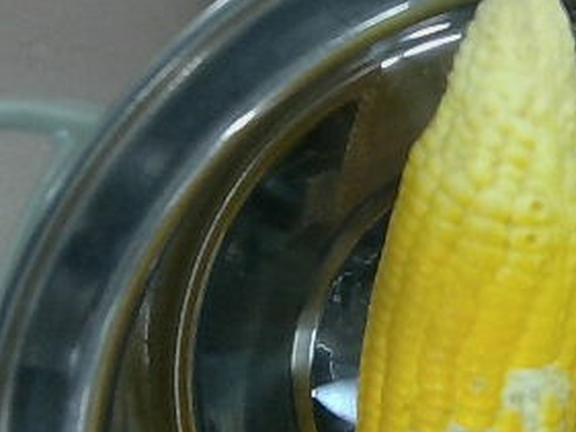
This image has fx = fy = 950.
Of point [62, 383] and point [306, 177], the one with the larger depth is point [306, 177].
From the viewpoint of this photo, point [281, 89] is 171 mm away.
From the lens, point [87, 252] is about 170 mm away.
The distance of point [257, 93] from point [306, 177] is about 79 mm.
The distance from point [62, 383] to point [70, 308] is 14 mm.
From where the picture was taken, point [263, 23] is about 160 mm away.
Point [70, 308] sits 172 mm from the camera.
